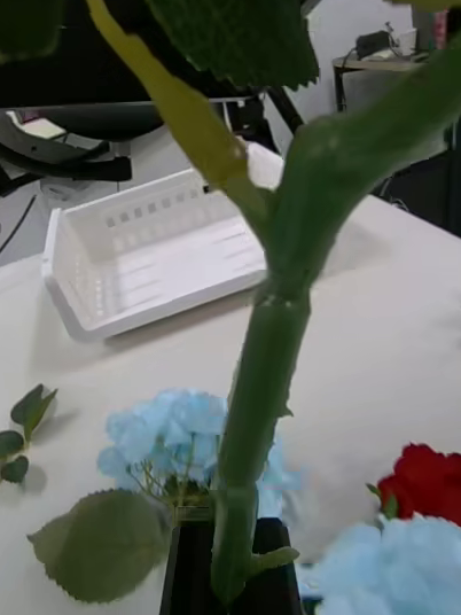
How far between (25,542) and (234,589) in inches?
14.75

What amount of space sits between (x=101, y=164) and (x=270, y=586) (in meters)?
0.195

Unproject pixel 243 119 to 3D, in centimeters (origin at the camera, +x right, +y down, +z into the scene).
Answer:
(2.9, -41.5, 99.6)

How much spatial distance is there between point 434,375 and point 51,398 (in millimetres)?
402

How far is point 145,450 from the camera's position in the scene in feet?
1.147

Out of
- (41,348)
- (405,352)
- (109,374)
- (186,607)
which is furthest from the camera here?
(41,348)

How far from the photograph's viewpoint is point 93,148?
9.01 inches

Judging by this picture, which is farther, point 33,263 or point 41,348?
point 33,263

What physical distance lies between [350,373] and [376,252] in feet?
0.787

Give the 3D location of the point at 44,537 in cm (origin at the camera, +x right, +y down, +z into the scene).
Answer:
(-14.7, 18.2, 35.0)

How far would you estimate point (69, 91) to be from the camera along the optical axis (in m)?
0.128

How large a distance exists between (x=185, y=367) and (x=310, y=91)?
216.8 cm

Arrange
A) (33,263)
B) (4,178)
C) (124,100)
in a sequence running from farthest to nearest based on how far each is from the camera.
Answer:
(33,263), (4,178), (124,100)

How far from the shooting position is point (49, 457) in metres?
0.454

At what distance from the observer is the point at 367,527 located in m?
0.235

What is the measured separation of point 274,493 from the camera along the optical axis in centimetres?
31.8

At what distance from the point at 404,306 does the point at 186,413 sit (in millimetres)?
309

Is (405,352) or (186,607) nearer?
(186,607)

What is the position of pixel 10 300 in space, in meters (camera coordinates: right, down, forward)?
(-0.380, -0.013, 0.770)

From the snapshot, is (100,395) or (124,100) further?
(100,395)

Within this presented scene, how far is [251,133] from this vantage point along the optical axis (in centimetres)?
98.8

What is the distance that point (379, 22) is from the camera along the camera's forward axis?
2.203 meters

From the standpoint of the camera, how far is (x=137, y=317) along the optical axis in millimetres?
566
